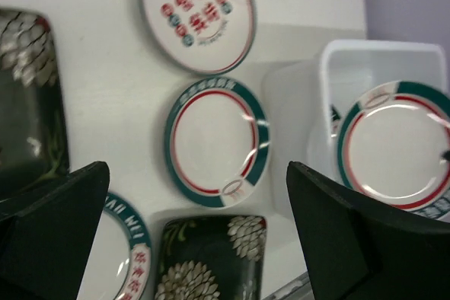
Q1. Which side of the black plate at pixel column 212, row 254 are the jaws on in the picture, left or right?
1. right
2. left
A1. 2.

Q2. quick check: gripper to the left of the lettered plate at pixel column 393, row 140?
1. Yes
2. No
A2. 1.

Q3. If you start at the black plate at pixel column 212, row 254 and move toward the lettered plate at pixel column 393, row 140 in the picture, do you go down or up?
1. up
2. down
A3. 1.

